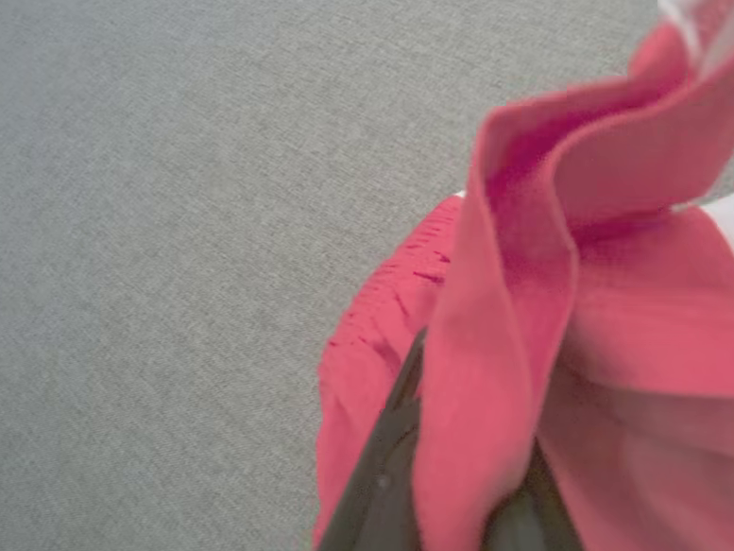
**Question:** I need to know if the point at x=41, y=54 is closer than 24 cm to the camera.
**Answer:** no

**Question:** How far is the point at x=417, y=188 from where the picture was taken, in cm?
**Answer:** 18.2 cm

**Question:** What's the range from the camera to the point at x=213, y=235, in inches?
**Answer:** 8.3 in

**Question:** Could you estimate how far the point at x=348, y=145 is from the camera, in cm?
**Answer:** 20.1 cm

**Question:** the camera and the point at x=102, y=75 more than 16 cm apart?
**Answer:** yes

